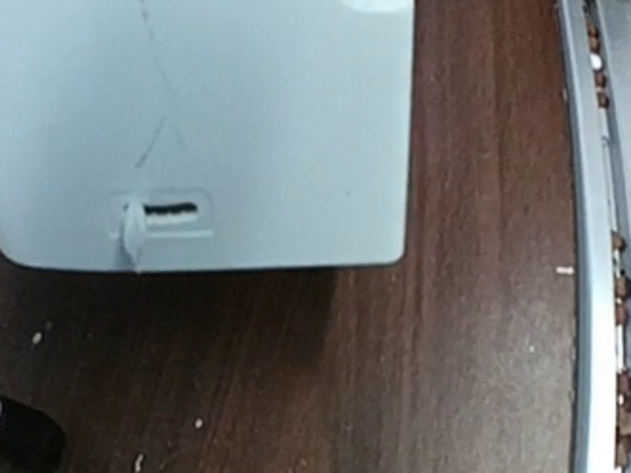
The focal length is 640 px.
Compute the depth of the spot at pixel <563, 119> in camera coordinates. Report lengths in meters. Approximately 0.251 m
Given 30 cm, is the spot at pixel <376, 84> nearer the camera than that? Yes
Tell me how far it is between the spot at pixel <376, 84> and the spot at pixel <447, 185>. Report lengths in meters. Approximately 0.117 m
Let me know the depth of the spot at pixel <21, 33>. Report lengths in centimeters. Approximately 11.2 cm
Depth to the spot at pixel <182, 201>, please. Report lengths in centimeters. Approximately 13.9 cm
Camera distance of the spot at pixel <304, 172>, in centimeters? Approximately 13.7 cm
